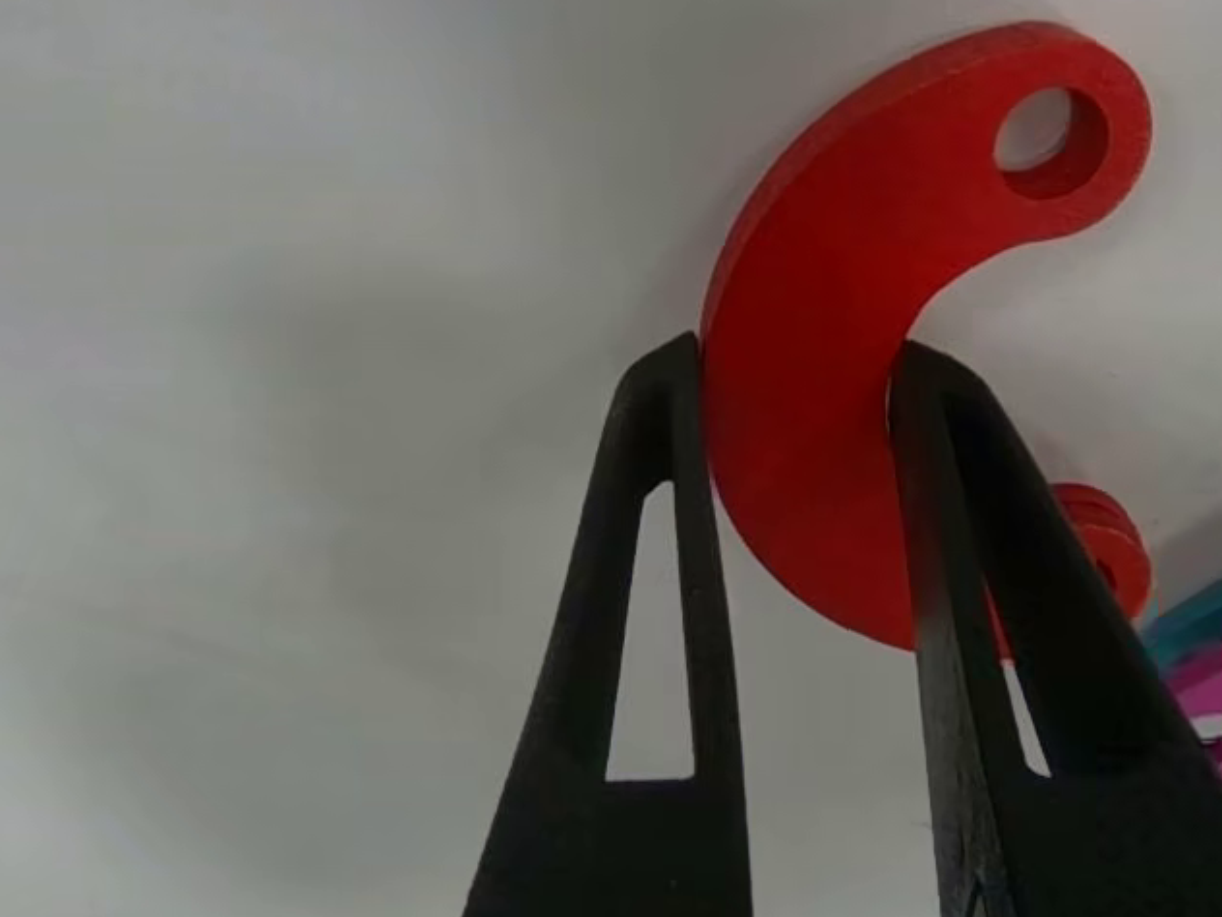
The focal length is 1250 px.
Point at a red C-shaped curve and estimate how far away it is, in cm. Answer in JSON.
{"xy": [842, 312], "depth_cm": 12.2}
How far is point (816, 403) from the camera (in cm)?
12.7
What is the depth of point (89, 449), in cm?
16.5
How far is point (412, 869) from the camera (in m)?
0.23
